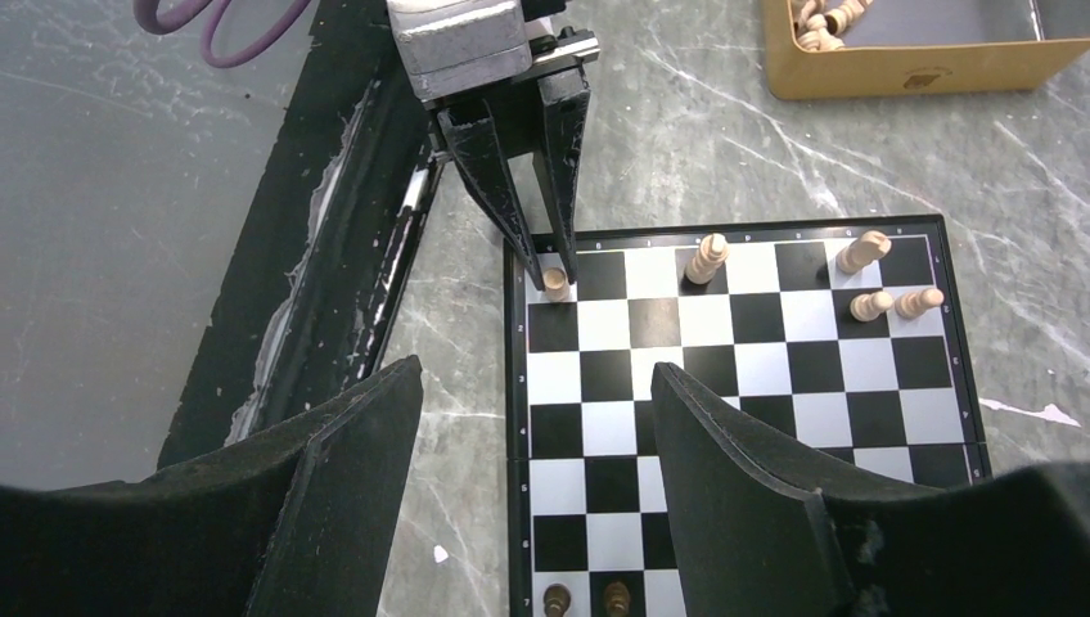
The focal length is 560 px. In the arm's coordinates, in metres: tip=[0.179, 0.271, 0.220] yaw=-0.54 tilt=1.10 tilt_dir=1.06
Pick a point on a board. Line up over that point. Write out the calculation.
Board: pixel (760, 387)
Spot straight below the gripper: (566, 410)
Offset right in the image ≈ 0.117 m
Offset up in the image ≈ 0.013 m
Image right, in the arm's axes = (cos(yaw), sin(yaw)) = (cos(-0.54), sin(-0.54)) = (0.858, -0.514)
Image up, in the arm's axes = (-sin(yaw), cos(yaw)) = (0.514, 0.858)
Move = offset right × image right + offset up × image up = 0.117 × (0.858, -0.514) + 0.013 × (0.514, 0.858) = (0.107, -0.049) m
Target = tip + move = (0.179, 0.271) + (0.107, -0.049) = (0.286, 0.222) m
Length of the move = √(0.107² + (-0.049)²) = 0.118 m
Lined up already (within 0.02 m)? 0.118 ≥ 0.02, so no
